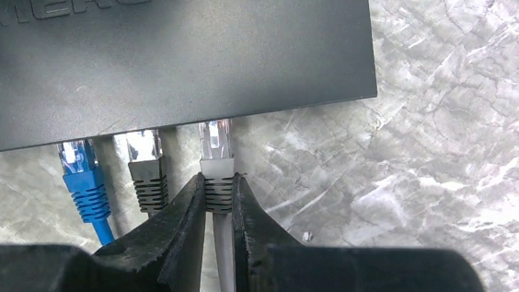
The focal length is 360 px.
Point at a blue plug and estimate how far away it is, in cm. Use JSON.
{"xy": [82, 171], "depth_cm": 14.5}
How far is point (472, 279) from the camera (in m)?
0.03
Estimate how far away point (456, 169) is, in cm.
15.3
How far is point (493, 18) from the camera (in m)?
0.14
